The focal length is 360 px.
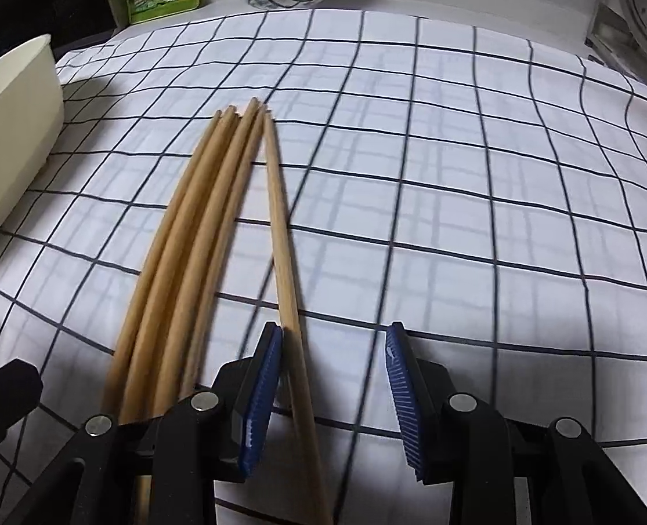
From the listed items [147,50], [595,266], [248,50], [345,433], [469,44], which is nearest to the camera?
[345,433]

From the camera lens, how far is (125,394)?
0.384ft

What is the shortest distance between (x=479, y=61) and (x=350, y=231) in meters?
0.197

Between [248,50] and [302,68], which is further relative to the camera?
[248,50]

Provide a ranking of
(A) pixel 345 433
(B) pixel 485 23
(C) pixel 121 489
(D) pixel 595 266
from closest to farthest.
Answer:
(C) pixel 121 489
(A) pixel 345 433
(D) pixel 595 266
(B) pixel 485 23

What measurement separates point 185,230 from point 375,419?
0.115m

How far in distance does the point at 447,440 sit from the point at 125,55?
0.428m

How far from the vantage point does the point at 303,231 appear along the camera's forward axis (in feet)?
0.520

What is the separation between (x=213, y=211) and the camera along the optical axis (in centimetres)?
16.3

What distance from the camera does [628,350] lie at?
0.112 m

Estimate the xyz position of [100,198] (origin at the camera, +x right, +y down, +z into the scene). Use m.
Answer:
(-0.134, -0.037, 0.181)

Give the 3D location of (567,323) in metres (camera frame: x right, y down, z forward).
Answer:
(0.103, 0.027, 0.124)

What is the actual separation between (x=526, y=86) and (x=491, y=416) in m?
0.259

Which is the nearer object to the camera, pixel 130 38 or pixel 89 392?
pixel 89 392

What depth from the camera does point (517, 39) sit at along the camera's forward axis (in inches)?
8.47

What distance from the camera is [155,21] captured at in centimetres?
39.0

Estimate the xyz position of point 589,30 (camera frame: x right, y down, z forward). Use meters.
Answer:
(0.349, -0.305, 0.294)

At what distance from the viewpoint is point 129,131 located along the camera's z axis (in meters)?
0.217

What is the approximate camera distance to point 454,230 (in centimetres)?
15.4

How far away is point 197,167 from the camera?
181 millimetres

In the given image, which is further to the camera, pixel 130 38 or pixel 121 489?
pixel 130 38

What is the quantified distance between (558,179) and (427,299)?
116mm

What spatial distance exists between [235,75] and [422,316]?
22.7cm
